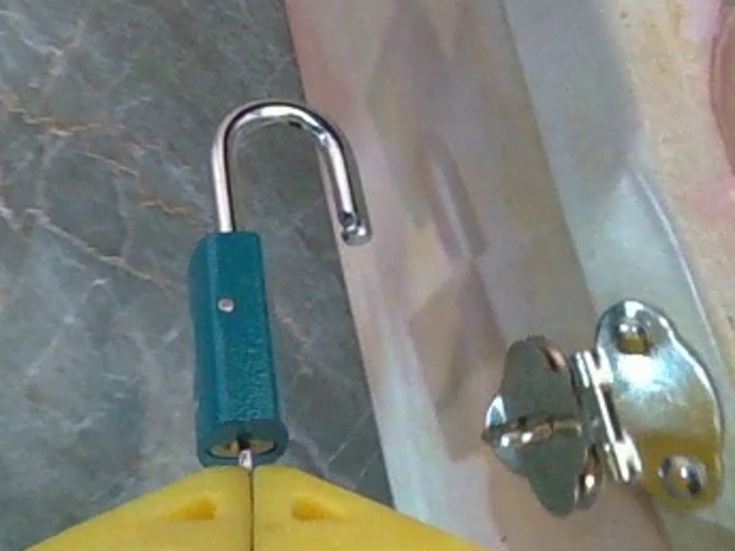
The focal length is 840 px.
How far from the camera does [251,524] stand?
0.078 meters

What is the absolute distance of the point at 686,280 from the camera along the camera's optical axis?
0.099m

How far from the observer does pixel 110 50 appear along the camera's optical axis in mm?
164

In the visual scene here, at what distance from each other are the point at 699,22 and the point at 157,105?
102 mm

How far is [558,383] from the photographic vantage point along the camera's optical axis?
0.111m

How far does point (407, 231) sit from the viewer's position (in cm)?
14.9

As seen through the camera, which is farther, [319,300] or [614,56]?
[319,300]

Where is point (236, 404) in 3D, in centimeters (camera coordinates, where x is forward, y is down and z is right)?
(10.4, 1.6, -1.7)

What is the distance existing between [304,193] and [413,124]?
0.130 feet

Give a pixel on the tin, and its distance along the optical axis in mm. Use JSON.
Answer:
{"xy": [592, 118], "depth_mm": 103}

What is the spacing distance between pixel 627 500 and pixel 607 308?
0.024 metres

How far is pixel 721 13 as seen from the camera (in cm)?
11.3

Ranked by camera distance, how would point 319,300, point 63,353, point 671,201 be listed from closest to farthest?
point 671,201 < point 63,353 < point 319,300

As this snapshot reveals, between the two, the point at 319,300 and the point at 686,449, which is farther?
the point at 319,300

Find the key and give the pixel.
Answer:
(246, 451)

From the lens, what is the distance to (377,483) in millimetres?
165

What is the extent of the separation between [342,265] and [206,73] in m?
0.050

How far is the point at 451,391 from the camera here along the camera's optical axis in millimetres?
143

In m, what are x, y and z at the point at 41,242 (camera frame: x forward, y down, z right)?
(0.148, -0.006, -0.060)
